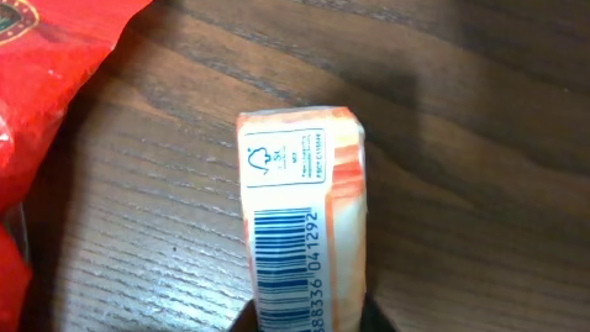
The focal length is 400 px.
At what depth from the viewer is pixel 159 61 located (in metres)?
0.14

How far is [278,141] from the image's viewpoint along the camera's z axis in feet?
0.25

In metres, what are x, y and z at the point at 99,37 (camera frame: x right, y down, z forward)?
(-0.055, -0.036, 0.114)

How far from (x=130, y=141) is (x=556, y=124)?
5.57 inches

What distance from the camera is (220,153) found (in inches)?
5.35

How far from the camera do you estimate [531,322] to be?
4.87 inches

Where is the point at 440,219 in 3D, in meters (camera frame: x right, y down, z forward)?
(0.047, 0.017, 0.129)

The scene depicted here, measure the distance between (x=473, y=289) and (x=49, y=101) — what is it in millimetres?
137

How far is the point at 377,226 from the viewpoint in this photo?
5.12 inches

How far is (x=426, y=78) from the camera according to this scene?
0.435 ft

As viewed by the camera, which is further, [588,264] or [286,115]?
[588,264]

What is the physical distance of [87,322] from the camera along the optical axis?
0.14m

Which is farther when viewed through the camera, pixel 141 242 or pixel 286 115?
pixel 141 242

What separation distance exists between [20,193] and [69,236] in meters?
0.02

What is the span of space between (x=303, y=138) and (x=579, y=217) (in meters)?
0.10

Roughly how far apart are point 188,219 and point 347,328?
0.08 metres

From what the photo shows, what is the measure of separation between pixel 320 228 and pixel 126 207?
87mm

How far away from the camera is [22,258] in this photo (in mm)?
127

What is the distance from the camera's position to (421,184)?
0.426ft

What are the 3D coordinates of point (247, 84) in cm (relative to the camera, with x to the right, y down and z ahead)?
(-1.6, -2.7, 13.7)
